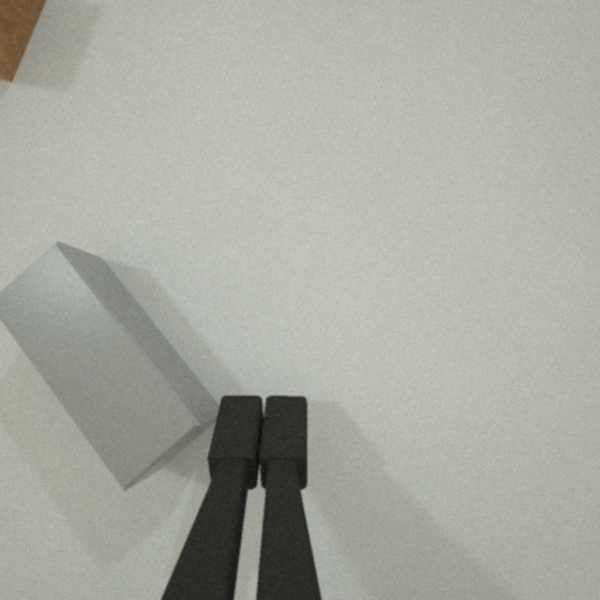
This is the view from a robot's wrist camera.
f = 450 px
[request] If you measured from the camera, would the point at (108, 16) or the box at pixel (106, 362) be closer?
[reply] The box at pixel (106, 362)
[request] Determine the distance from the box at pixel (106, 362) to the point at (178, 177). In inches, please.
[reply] 2.4 inches
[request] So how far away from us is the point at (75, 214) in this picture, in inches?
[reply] 5.6 inches
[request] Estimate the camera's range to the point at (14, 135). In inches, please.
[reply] 5.8 inches
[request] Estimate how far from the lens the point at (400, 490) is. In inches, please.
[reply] 4.8 inches
